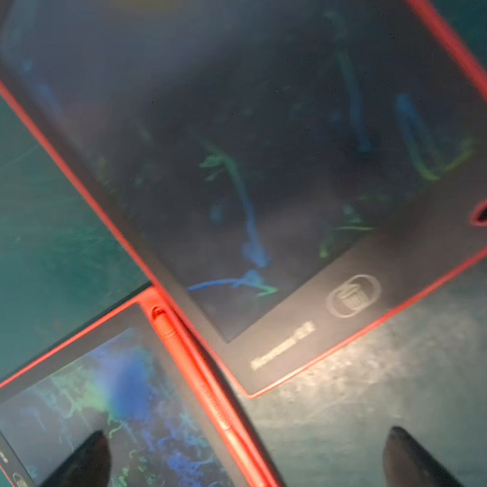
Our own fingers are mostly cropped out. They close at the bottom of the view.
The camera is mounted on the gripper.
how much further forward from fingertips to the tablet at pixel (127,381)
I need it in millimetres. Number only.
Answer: 82
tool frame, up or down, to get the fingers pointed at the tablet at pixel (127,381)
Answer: down
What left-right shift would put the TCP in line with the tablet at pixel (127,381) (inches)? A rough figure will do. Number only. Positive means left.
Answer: 3
